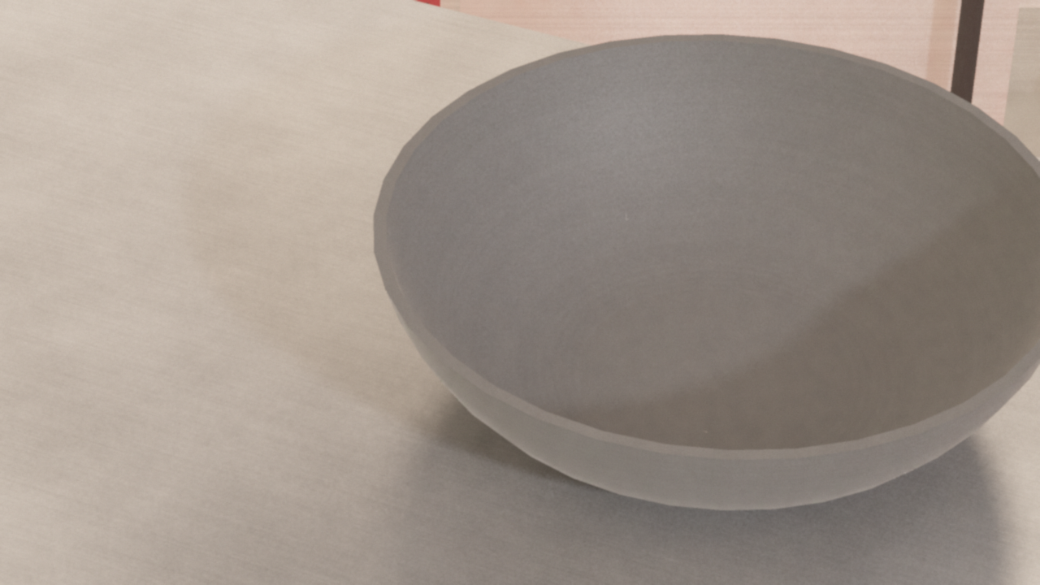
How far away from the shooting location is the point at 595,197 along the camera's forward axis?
0.743 m

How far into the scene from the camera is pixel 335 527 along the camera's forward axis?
2.203 ft

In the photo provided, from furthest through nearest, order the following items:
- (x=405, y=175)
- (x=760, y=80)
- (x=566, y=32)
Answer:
(x=566, y=32) → (x=760, y=80) → (x=405, y=175)

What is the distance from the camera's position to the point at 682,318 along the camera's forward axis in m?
0.726

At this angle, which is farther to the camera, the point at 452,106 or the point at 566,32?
the point at 566,32

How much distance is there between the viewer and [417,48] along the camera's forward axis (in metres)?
0.825

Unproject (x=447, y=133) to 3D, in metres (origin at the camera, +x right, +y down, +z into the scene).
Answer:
(-0.017, -0.038, 0.717)

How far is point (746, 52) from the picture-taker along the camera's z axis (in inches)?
29.29

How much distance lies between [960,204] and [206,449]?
0.190 metres

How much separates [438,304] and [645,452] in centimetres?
9.2

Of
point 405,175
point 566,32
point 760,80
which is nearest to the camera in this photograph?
point 405,175

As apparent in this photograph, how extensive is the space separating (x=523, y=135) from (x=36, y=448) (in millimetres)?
142

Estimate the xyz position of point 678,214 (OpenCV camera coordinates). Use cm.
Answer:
(4.0, -2.0, 74.6)

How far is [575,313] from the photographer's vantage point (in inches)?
28.57

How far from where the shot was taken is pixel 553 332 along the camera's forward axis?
719 mm

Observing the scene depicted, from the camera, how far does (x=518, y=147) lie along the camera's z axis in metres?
0.734

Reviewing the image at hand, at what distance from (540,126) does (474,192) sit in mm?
27

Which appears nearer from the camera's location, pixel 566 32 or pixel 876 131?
pixel 876 131

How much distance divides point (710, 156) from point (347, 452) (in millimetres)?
126

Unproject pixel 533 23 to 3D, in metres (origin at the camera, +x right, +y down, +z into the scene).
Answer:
(0.007, -0.131, 1.463)

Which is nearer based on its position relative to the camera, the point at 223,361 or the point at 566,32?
the point at 223,361

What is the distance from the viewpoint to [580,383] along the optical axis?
70.6 centimetres

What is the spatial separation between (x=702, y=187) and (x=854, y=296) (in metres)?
0.049
